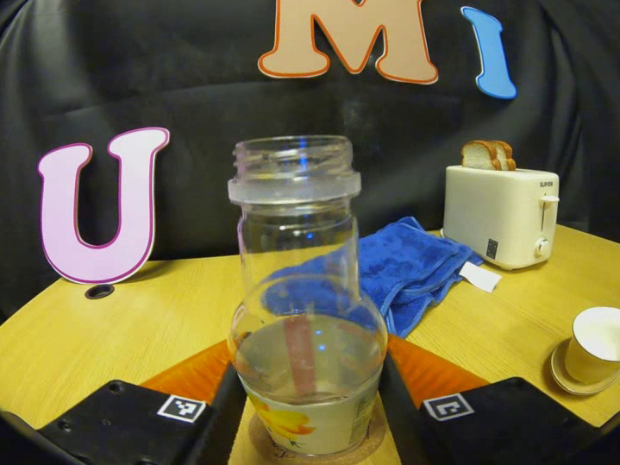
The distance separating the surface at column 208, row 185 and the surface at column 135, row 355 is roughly 37.4 cm.
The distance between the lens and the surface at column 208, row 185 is 50.6 cm.
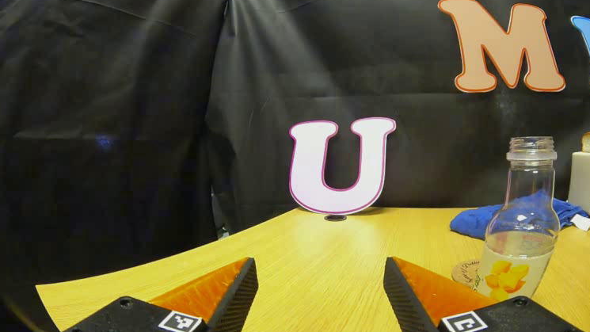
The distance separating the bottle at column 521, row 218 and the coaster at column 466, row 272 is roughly 20.8 cm.
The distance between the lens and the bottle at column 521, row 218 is 11.4 cm.
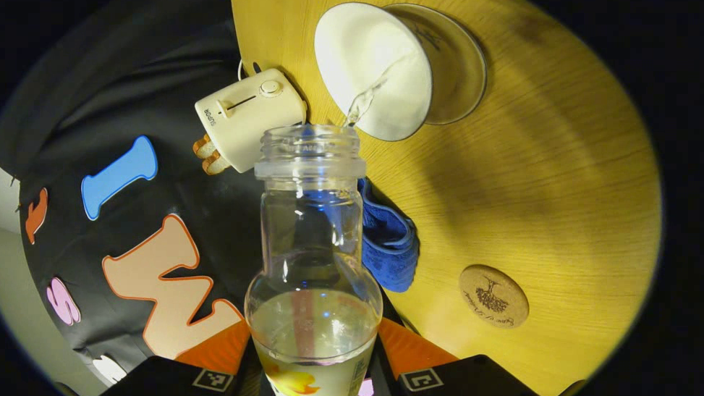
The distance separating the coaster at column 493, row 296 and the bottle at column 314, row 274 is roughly 27.2 cm.
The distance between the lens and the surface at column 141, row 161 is 44.3 cm.
